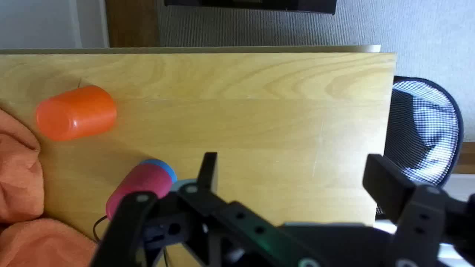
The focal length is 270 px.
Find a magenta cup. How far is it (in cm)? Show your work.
Pixel: (143, 182)
Opposite edges: (108, 199), (173, 169)
Size in the image = √((173 - 108)² + (199 - 169)²) = 72 px
Actual size ≈ 10.9 cm
Depth = focal length × actual size / size in the image = 270 × 10.9 / 72 = 40.9 cm
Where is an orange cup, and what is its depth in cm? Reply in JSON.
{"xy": [76, 113], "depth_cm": 35.2}
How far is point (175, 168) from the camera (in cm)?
44.6
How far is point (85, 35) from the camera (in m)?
1.064
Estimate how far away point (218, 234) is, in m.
0.093
